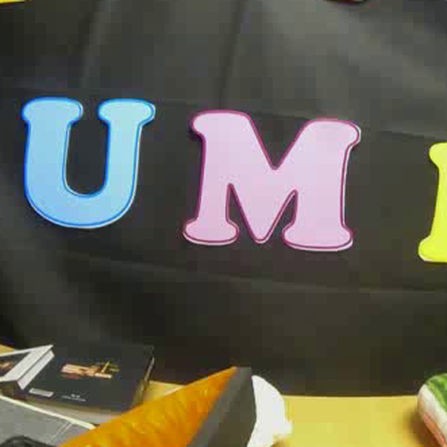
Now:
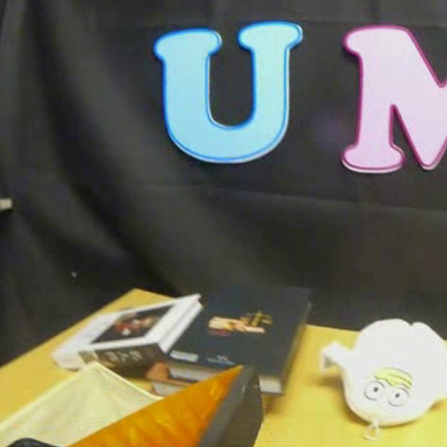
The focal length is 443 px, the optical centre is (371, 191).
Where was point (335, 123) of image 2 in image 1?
[177, 198]
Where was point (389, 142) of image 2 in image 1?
[225, 217]
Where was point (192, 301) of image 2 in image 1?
[45, 350]
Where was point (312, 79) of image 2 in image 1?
[160, 156]
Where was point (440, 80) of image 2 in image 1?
[274, 163]
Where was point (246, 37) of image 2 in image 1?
[105, 110]
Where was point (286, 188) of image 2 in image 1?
[131, 255]
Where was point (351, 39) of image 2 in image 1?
[197, 121]
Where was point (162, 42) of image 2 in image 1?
[30, 106]
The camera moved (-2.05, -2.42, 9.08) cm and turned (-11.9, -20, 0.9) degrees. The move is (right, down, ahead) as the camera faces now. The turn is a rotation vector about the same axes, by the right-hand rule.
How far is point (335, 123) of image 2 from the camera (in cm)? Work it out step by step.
In image 1: (177, 198)
Lens distortion: too large to triangulate
Estimated depth ≈ 83.8 cm
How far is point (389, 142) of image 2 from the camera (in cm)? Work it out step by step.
In image 1: (225, 217)
Lens distortion: too large to triangulate
Estimated depth ≈ 83.5 cm
